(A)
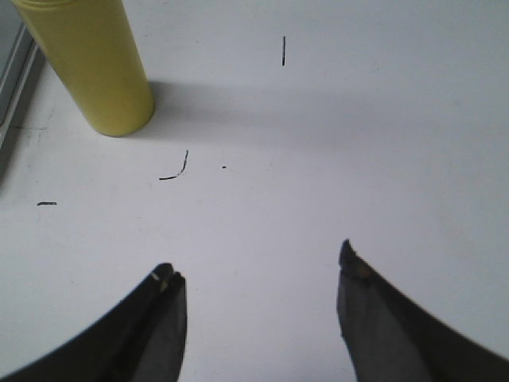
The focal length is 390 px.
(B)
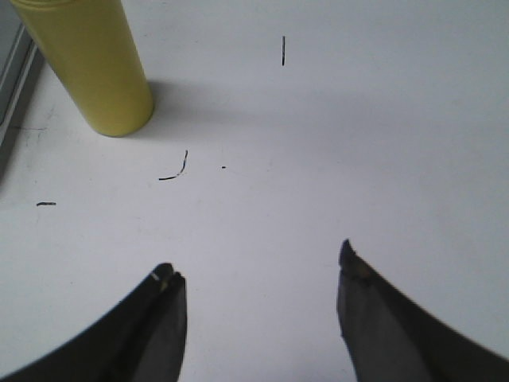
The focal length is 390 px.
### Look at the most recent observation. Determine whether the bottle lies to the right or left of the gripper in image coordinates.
Left.

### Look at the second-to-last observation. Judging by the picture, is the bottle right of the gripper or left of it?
Left.

